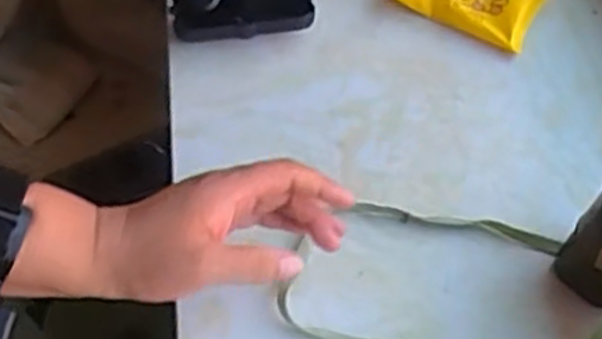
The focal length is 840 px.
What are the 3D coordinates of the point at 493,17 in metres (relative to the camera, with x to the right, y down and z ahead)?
(0.154, -0.122, 0.666)

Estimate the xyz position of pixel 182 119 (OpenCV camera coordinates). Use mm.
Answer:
(-87, -37, 624)

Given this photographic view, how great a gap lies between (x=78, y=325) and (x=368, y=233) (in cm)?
74.1

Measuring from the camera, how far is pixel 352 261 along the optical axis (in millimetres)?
547

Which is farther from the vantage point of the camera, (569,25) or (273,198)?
(569,25)

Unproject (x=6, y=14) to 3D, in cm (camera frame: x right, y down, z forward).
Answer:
(-39.3, -20.7, 114.8)

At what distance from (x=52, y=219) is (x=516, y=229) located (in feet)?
0.960

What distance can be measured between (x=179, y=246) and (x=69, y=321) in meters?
0.822

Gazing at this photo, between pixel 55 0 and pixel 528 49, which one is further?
pixel 55 0

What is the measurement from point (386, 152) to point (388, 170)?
1.5 centimetres

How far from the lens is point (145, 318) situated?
1.198 meters

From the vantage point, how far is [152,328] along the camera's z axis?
119.0 cm

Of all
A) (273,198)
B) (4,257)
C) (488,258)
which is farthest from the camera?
(488,258)

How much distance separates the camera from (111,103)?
47.92 inches

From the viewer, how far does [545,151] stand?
1.974 ft

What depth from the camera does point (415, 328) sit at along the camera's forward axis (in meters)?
0.520

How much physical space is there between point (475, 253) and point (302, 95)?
18.2cm

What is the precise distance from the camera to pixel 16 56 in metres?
1.212

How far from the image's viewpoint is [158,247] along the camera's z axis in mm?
440

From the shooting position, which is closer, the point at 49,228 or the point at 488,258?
the point at 49,228

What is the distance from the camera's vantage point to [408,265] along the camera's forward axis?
0.545m

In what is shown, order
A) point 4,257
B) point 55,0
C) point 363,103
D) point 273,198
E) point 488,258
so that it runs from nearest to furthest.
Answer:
point 4,257 < point 273,198 < point 488,258 < point 363,103 < point 55,0

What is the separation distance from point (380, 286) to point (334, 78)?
0.599 ft
